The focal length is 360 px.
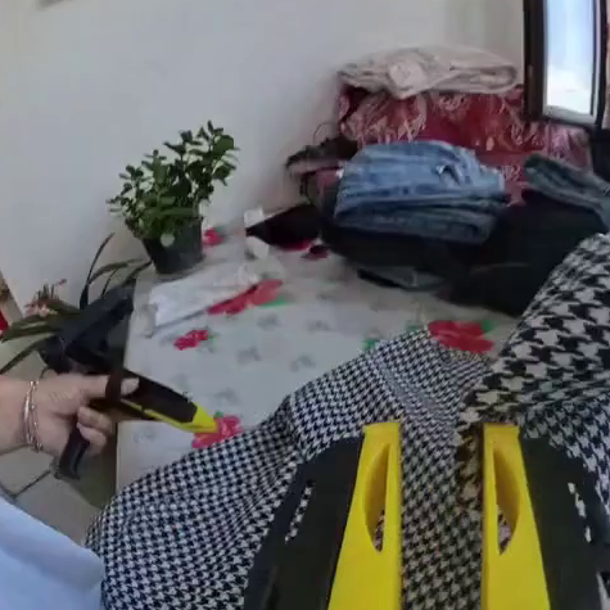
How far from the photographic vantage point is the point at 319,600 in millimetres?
54

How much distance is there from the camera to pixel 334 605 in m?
0.052

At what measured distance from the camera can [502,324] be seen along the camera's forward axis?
571mm

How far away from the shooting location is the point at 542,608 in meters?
0.038

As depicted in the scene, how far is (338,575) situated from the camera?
5.9cm

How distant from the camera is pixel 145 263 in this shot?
1289mm

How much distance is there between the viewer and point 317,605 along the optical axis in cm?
5.3
